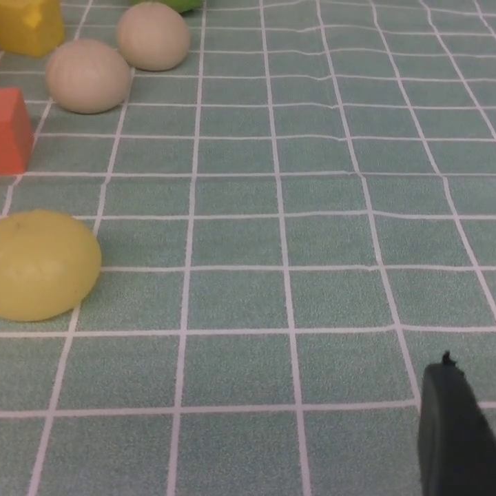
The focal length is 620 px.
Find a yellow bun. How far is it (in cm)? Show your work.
Pixel: (32, 267)
Endpoints: (13, 215), (53, 316)
Apparent span = √((53 − 13)² + (316 − 215)²) = 109 px
Physical span ≈ 4.6 cm
Depth = focal length × physical span / apparent span = 620 × 4.6 / 109 = 26.2 cm
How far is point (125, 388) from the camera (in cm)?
24.8
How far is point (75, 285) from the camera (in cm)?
26.2
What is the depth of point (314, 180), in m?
0.35
